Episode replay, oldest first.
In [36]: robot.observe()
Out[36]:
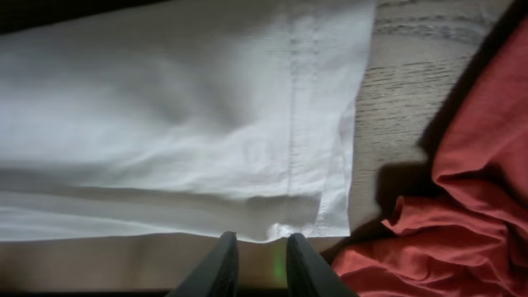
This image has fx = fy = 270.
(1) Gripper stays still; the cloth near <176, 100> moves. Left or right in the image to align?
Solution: right
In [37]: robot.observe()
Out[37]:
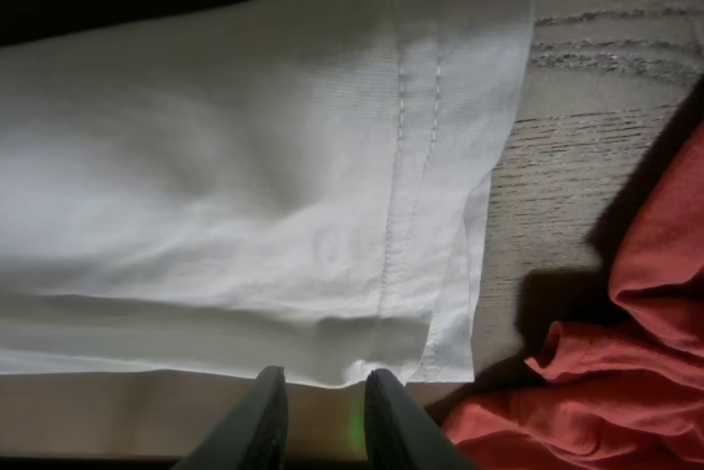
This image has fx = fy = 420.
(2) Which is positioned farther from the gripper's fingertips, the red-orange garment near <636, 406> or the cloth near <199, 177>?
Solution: red-orange garment
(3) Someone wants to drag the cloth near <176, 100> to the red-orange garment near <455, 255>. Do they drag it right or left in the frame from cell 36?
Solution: right
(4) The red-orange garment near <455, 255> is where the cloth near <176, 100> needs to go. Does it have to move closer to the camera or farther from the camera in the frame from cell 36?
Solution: farther
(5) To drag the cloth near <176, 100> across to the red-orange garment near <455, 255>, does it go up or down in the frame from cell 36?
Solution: down
